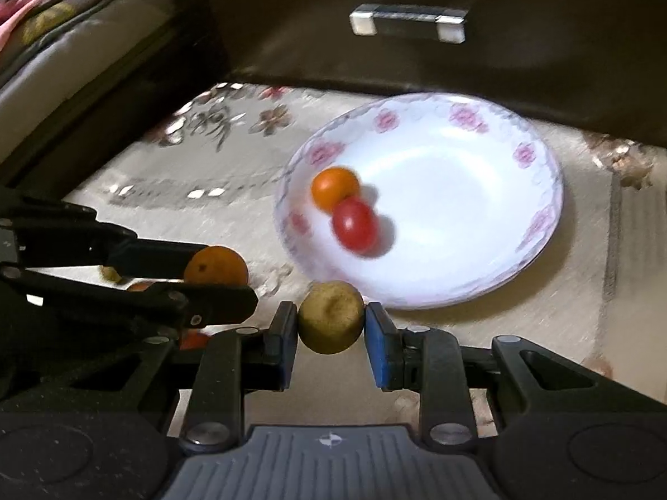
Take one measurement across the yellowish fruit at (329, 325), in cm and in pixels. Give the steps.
True size ≈ 2.6 cm
Opposite edges: (328, 354), (333, 281)
Apparent size = √((333 - 328)² + (354 - 281)²) = 73 px
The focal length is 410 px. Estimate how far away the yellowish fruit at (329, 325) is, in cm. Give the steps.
Distance = focal length × true size / apparent size = 410 × 2.6 / 73 = 14.6 cm
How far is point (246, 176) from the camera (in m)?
0.34
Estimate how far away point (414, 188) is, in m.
0.28
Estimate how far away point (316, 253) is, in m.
0.24
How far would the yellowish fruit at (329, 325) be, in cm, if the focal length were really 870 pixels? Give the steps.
Distance = focal length × true size / apparent size = 870 × 2.6 / 73 = 31.0 cm
